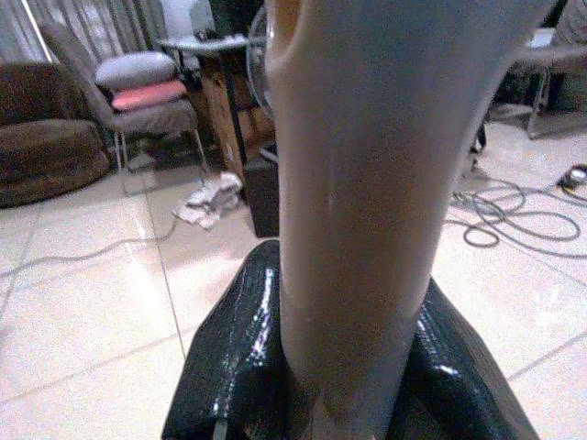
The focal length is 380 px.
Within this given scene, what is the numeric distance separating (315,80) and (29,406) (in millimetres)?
1128

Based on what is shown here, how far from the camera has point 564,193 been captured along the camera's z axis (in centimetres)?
133.1

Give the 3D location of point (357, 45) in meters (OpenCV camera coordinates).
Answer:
(0.007, -0.022, 0.045)

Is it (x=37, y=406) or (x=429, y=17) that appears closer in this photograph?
(x=429, y=17)

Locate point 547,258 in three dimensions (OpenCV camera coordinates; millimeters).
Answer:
(725, 111, 1070)

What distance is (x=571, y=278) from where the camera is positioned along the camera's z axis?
100.0 cm

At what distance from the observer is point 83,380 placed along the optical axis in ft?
2.99

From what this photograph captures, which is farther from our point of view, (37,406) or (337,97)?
(37,406)

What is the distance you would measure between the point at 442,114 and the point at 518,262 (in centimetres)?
120.6

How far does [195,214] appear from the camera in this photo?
1.50 meters

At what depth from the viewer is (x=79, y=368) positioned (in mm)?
942

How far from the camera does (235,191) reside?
152.9cm

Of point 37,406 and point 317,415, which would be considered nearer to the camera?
point 317,415

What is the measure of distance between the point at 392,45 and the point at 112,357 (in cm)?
110.6

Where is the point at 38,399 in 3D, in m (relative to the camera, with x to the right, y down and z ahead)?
(-0.615, 0.426, 0.883)

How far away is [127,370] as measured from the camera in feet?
3.03

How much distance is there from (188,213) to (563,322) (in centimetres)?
128.5

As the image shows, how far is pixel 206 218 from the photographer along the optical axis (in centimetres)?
147.4

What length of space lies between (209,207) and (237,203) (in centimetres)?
12.0

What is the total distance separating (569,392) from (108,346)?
3.576 feet

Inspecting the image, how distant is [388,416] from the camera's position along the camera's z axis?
2.43 inches
